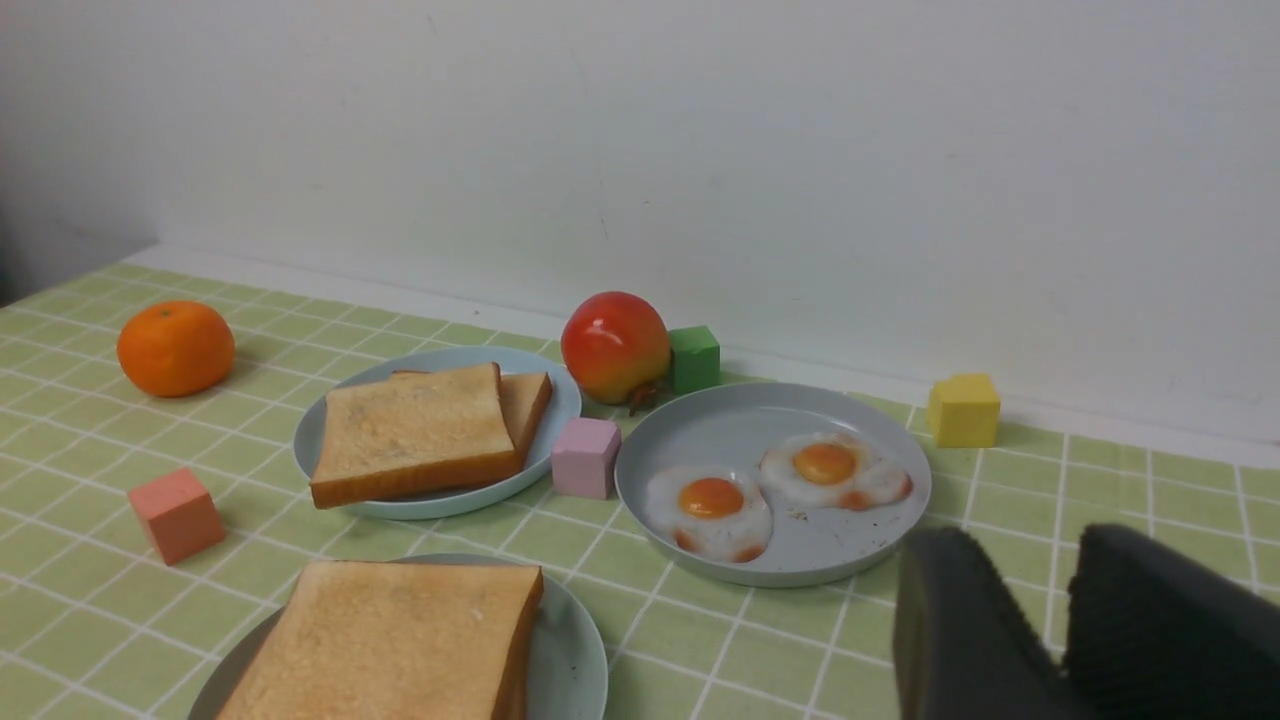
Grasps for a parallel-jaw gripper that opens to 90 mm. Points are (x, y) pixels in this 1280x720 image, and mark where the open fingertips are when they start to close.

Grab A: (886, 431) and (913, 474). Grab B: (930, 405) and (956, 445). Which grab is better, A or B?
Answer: B

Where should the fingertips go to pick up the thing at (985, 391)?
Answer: [[914, 424], [1006, 423]]

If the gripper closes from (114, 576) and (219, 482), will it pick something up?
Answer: Yes

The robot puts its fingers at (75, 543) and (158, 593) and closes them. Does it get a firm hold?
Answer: No

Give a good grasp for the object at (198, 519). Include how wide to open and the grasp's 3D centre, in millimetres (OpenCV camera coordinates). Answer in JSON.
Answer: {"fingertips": [[128, 552], [229, 505]], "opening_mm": 57, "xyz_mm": [-280, 89, 533]}

